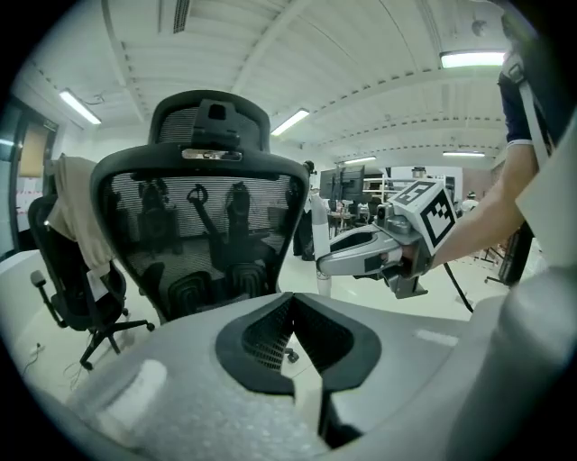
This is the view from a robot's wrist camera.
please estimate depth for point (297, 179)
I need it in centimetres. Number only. 34.0
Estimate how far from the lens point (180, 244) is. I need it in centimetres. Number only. 24.4
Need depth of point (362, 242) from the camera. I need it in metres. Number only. 0.203
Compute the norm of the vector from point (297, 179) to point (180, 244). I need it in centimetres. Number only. 31.6
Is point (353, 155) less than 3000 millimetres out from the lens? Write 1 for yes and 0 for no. 0
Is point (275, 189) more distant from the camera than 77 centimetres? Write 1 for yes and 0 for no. 0
